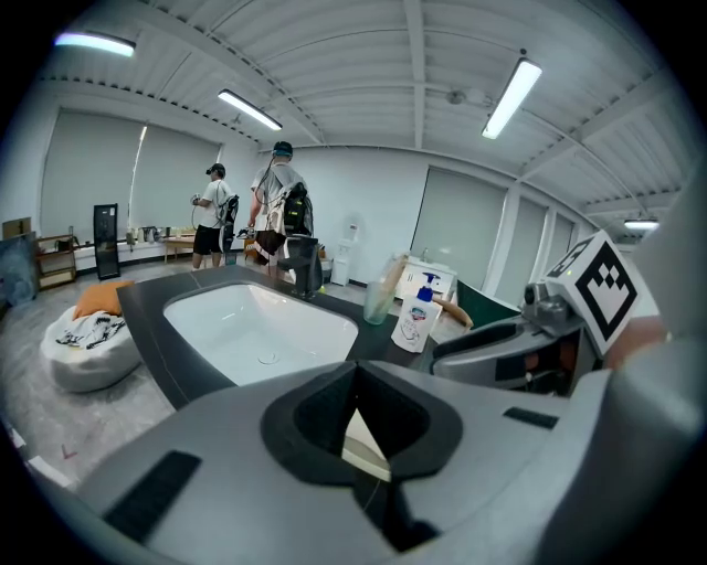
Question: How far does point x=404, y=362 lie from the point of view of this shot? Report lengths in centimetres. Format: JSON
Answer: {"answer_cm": 29.0}

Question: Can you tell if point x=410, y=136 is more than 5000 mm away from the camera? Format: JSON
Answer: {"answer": false}

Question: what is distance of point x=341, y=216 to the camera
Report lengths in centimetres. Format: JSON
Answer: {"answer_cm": 307.3}

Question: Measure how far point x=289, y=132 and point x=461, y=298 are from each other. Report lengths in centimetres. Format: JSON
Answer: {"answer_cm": 451.9}

